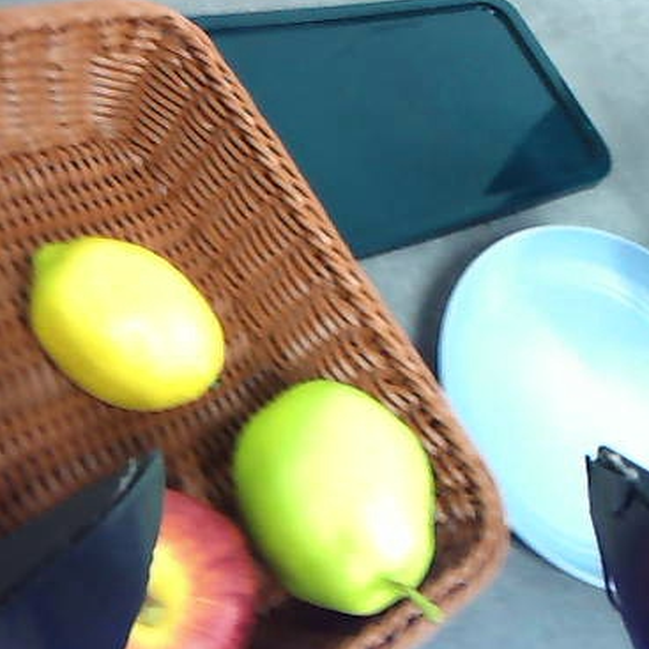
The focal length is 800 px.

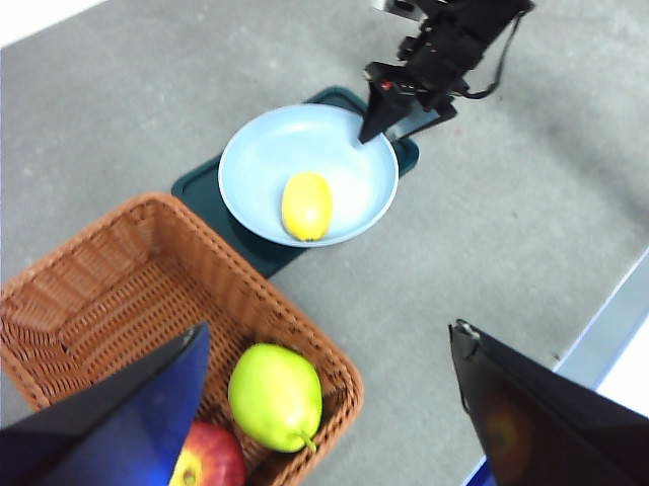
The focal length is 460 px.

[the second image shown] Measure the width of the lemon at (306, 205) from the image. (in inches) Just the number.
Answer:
2.1
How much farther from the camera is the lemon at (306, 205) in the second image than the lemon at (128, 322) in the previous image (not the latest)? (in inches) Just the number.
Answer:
7.0
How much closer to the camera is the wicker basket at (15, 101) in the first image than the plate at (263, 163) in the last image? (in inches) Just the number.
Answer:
8.1
